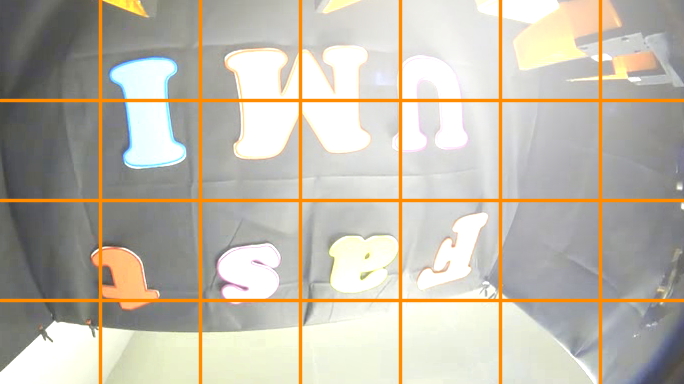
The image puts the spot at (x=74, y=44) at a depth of 47.1 cm.
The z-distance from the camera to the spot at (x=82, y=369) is 108.7 cm.
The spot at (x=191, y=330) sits 98.4 cm from the camera.
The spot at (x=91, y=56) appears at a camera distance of 50.5 cm.
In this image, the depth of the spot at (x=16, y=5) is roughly 33.6 cm.
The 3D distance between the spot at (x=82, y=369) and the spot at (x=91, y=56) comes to 187.2 cm.
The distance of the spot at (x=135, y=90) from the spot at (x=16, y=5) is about 48.5 cm.
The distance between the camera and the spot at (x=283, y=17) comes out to 66.5 cm.
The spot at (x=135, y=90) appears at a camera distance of 58.6 cm.
